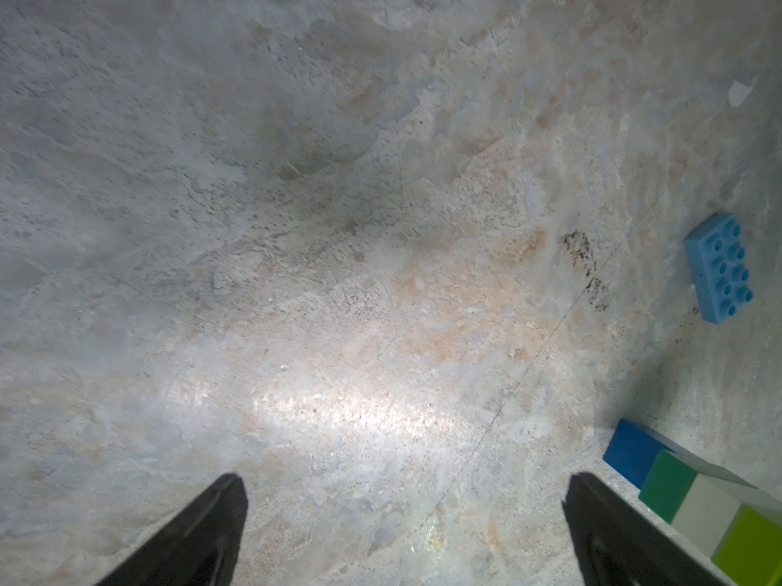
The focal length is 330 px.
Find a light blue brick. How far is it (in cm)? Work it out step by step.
Pixel: (718, 269)
Opposite edges: (708, 218), (732, 316)
Size in pixels = sqrt((732 - 708)^2 + (316 - 218)^2) = 101 px
Real size ≈ 6.7 cm
Distance from the camera = focal length * real size / size in pixels = 330 * 6.7 / 101 = 21.9 cm
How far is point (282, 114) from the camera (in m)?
0.14
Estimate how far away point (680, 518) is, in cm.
17.6
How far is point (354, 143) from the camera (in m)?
0.15
